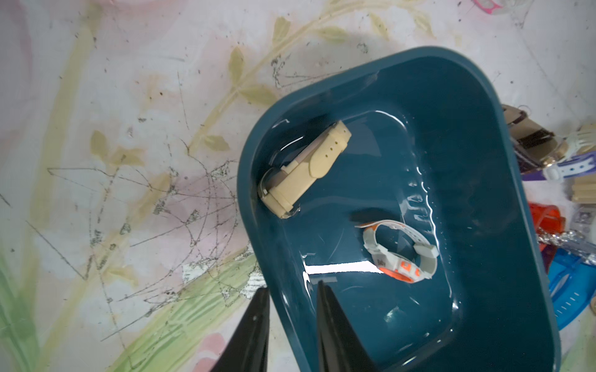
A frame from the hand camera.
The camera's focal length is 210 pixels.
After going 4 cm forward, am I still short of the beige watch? Yes
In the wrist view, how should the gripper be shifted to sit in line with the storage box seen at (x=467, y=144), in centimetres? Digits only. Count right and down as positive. [12.2, -4.3]
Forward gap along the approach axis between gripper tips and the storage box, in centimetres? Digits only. 7.9
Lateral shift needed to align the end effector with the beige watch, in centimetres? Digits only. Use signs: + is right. 0.6
